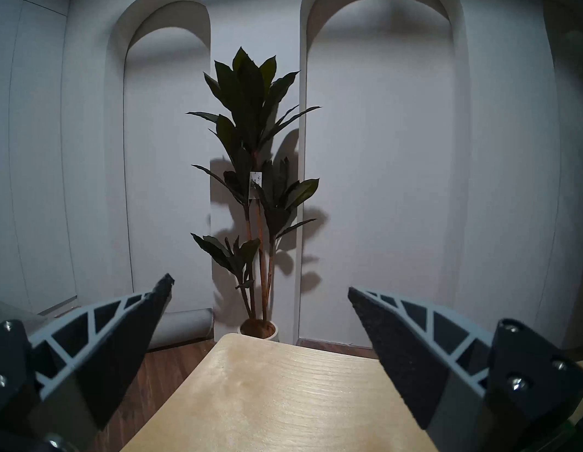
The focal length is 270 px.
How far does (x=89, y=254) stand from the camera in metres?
1.695

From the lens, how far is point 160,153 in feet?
5.417

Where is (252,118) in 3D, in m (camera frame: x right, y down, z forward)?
(-0.153, -0.437, 1.046)

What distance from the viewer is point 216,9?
124.3 cm

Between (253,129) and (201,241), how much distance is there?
56.0cm

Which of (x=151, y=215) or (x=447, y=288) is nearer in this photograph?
(x=447, y=288)

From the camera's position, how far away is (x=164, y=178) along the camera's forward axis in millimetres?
1675

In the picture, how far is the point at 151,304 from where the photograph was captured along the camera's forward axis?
93 mm

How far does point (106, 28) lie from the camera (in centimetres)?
135.2

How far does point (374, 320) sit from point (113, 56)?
2.150 meters

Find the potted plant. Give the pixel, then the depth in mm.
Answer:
[254, 173], 1204 mm

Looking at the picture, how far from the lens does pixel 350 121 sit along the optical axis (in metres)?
1.413

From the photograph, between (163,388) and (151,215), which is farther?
(151,215)

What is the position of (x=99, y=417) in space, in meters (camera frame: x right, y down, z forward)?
(-0.054, 0.056, 0.061)

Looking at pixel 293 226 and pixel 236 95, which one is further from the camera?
pixel 293 226

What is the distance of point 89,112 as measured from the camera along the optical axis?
1.479 metres

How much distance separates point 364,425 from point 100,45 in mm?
2204

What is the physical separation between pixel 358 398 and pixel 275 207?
103.6 centimetres
